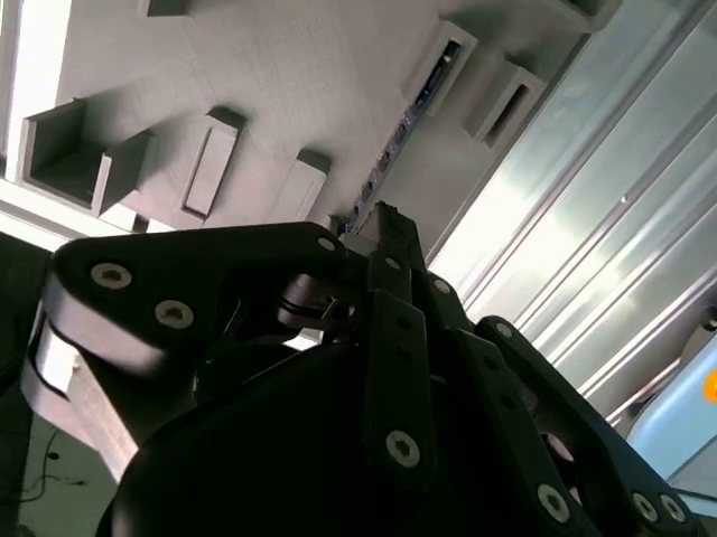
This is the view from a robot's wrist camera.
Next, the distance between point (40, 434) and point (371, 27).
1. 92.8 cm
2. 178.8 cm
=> 2
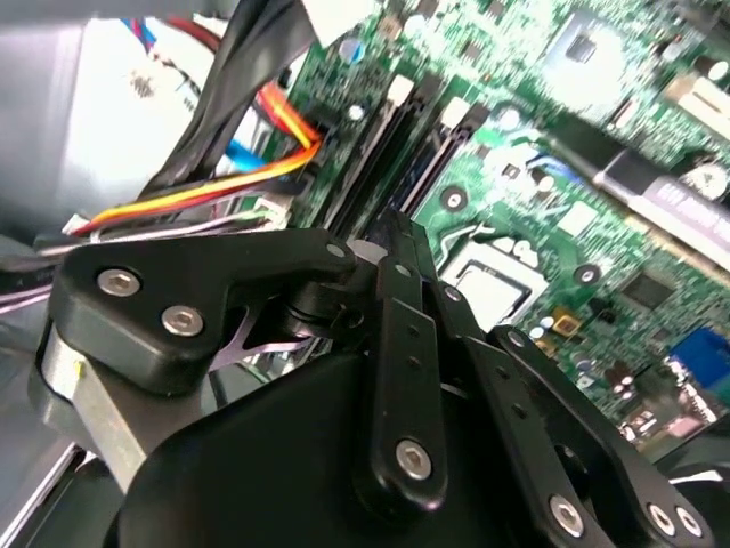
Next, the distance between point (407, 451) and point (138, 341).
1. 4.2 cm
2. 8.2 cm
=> 1
